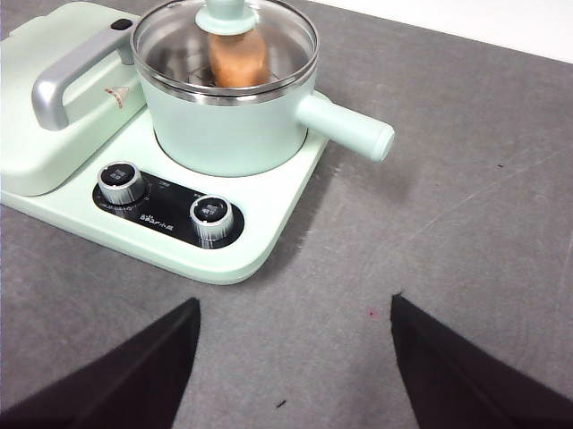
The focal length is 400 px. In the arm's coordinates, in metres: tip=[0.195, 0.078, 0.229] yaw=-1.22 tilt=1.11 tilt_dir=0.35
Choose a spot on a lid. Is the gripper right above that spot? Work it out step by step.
Lid: pixel (170, 45)
Where the gripper would land: below the image
Error right in the image ≈ -0.113 m
Error up in the image ≈ 0.295 m
Image right, in the arm's axes = (cos(yaw), sin(yaw)) = (cos(-1.22), sin(-1.22)) = (0.344, -0.939)
Image up, in the arm's axes = (-sin(yaw), cos(yaw)) = (0.939, 0.344)
Move = error right * image right + error up * image up = -0.113 * (0.344, -0.939) + 0.295 * (0.939, 0.344) = (0.238, 0.208) m
New position = tip + move = (0.195, 0.078) + (0.238, 0.208) = (0.433, 0.286) m
Length of the move = sqrt(0.238^2 + 0.208^2) = 0.316 m
Lined up (within 0.02 m)? 0.316 >= 0.02, so no
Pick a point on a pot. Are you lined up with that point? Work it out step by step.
Pot: pixel (219, 131)
Where the gripper would land: below the image
Error right in the image ≈ -0.060 m
Error up in the image ≈ 0.205 m
Image right, in the arm's axes = (cos(yaw), sin(yaw)) = (cos(-1.22), sin(-1.22)) = (0.344, -0.939)
Image up, in the arm's axes = (-sin(yaw), cos(yaw)) = (0.939, 0.344)
Move = error right * image right + error up * image up = -0.060 * (0.344, -0.939) + 0.205 * (0.939, 0.344) = (0.172, 0.127) m
New position = tip + move = (0.195, 0.078) + (0.172, 0.127) = (0.367, 0.205) m
Length of the move = sqrt(0.172^2 + 0.127^2) = 0.214 m
Lined up (within 0.02 m)? 0.214 >= 0.02, so no
